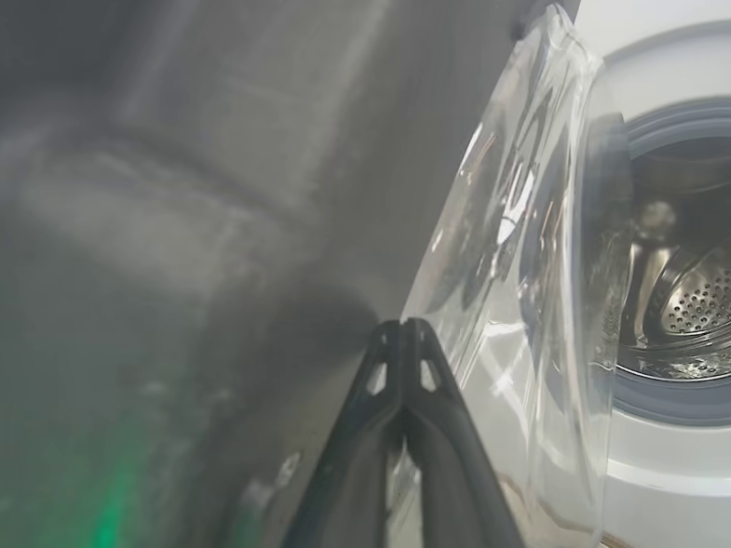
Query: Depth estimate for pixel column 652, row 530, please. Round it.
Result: Along the camera's viewing axis, pixel column 652, row 530 is 0.49 m out.
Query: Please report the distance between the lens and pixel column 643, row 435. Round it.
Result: Looking through the camera, pixel column 643, row 435 is about 0.48 m away.
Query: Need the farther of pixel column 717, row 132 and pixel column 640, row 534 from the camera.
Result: Given pixel column 717, row 132 and pixel column 640, row 534, the farther one from the lens is pixel column 640, row 534.
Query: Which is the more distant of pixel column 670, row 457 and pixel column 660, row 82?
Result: Comparing pixel column 660, row 82 and pixel column 670, row 457, the more distant object is pixel column 670, row 457.
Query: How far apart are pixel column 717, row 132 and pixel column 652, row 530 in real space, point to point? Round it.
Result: Pixel column 717, row 132 and pixel column 652, row 530 are 0.43 m apart.
